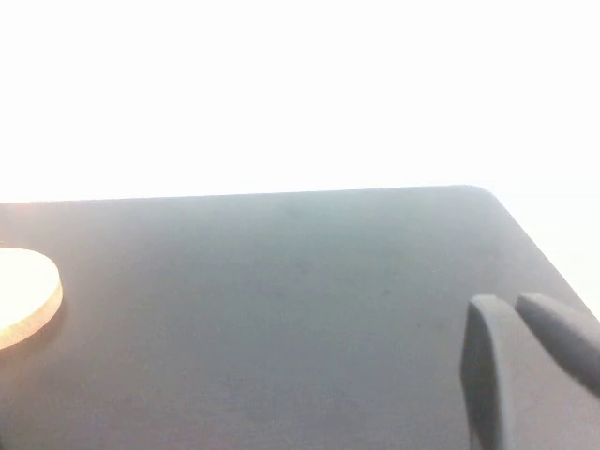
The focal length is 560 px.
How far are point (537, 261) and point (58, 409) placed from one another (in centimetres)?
45.6

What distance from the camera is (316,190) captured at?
70.9 centimetres

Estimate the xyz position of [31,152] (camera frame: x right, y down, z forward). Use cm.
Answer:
(-30.8, -9.4, 67.5)

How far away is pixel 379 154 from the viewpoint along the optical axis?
70.6cm

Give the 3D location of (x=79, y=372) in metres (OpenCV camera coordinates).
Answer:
(-0.160, 0.106, 0.429)

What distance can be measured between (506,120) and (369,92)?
0.173 metres

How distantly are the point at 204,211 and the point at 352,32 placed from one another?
0.255m

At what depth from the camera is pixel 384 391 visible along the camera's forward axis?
0.423 metres

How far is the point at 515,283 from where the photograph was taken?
0.543 m

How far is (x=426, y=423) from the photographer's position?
401mm

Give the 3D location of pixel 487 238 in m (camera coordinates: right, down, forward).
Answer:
(0.208, 0.008, 0.608)

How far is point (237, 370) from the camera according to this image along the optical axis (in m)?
0.435

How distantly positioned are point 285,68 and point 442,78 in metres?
0.182

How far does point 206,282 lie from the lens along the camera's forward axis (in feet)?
1.725

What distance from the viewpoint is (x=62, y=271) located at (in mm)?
534

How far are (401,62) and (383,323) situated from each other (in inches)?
12.47

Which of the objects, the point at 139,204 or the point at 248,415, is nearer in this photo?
the point at 248,415

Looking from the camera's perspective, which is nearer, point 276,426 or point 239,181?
point 276,426

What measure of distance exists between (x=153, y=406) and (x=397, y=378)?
0.599ft

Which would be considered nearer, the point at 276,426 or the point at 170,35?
the point at 276,426

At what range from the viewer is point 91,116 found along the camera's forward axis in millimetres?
657
